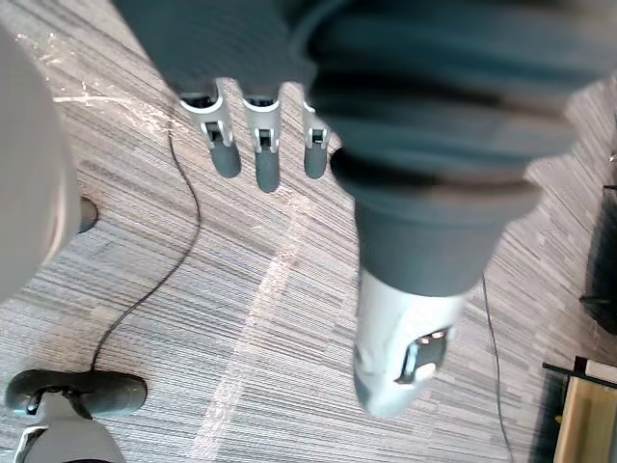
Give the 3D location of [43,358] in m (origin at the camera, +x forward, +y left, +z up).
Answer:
(0.457, 0.426, -0.189)

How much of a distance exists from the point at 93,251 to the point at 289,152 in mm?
411

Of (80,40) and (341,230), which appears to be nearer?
(80,40)

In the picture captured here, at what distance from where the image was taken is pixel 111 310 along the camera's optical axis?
1.642 feet

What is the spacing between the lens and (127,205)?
0.511m

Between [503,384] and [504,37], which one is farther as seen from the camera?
[503,384]

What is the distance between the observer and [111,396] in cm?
47.7

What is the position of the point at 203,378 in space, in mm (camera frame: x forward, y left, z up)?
(571, 219, -274)

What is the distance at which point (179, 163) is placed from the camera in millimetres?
551

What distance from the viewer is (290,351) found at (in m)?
0.659

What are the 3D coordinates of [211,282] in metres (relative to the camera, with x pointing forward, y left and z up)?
(0.577, 0.206, -0.087)

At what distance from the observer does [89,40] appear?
1.576 feet

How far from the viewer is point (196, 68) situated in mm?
65

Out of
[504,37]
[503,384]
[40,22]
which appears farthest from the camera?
[503,384]

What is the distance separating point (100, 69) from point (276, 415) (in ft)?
2.419

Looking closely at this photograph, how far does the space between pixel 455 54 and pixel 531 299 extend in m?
1.394

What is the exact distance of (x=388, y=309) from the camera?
72 millimetres

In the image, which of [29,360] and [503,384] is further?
[503,384]

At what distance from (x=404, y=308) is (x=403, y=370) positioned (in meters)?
0.020

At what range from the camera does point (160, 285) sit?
0.536 metres

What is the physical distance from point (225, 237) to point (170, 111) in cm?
25.2

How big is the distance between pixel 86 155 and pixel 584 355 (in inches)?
78.42

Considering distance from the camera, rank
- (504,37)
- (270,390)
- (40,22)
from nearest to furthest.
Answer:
(504,37), (40,22), (270,390)
